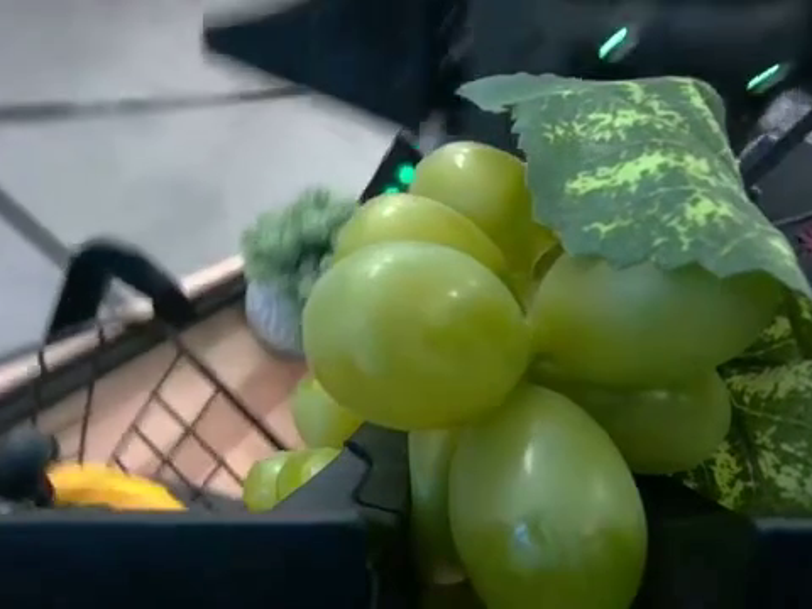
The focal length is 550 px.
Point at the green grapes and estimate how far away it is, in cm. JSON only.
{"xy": [521, 339], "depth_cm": 6.8}
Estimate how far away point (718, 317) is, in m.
0.060
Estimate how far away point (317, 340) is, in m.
0.068
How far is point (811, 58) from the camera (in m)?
0.195
